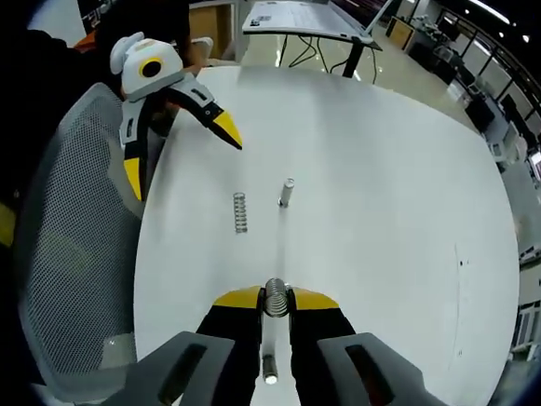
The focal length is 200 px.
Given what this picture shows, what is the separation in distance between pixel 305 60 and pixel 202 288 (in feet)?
7.94

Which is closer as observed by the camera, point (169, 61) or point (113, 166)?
point (169, 61)

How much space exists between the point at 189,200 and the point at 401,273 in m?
0.34

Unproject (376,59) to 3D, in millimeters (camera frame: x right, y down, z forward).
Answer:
(1634, -2228, 2111)

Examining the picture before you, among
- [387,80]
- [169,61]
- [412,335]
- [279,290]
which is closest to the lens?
[279,290]

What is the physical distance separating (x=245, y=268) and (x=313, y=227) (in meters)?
0.10

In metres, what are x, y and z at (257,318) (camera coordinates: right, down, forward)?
(-0.006, 0.051, 0.076)

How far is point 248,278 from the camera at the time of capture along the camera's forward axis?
231 mm

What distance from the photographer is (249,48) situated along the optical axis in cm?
184.2

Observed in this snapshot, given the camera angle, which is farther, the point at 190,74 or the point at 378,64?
the point at 378,64

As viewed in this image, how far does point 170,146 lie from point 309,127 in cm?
24.8

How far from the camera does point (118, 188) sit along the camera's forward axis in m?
0.23

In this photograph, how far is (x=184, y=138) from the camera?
309 millimetres

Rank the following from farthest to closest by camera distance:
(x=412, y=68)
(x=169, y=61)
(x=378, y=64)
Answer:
(x=412, y=68), (x=378, y=64), (x=169, y=61)

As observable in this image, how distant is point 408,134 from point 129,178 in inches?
20.77

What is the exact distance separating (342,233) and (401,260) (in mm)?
114

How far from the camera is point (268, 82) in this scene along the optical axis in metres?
0.38

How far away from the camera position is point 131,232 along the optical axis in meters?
0.26

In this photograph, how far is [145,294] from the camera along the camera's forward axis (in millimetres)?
210

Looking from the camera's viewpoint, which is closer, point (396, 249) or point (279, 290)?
point (279, 290)

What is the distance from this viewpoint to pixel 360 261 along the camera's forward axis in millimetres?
246

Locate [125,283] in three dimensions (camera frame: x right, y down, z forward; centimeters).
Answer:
(-22.2, 12.2, 22.2)

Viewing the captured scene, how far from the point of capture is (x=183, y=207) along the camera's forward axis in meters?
0.26
